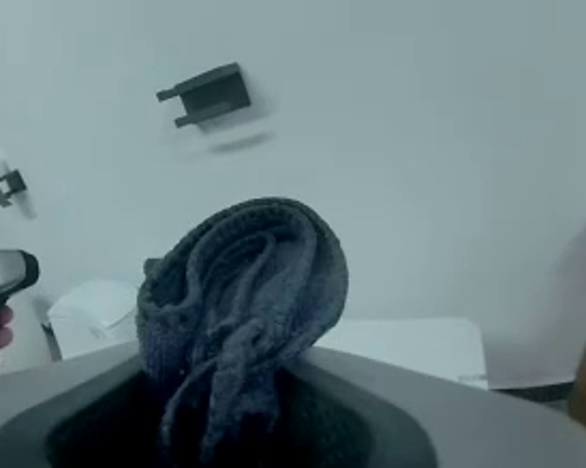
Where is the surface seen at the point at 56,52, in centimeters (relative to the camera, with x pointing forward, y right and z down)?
(69.9, -69.7, -54.0)

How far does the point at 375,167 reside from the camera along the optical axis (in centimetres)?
67.4

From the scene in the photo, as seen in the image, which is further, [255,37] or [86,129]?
[86,129]

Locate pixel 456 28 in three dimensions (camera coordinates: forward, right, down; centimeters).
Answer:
(48.8, 30.4, -34.1)

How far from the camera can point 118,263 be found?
112.1 cm

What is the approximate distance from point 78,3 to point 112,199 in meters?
0.628

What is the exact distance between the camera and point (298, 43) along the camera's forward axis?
1.869 feet

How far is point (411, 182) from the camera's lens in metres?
0.671

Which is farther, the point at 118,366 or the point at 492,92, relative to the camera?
the point at 492,92

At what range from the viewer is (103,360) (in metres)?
0.080

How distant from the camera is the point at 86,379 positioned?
69mm

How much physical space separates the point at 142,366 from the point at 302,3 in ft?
2.123

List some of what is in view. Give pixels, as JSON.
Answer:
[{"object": "cloth", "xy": [236, 308]}]

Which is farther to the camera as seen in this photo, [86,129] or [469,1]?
[86,129]

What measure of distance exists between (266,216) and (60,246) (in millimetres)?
1498

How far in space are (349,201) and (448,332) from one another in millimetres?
347

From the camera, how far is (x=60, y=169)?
953mm

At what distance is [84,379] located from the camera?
68mm
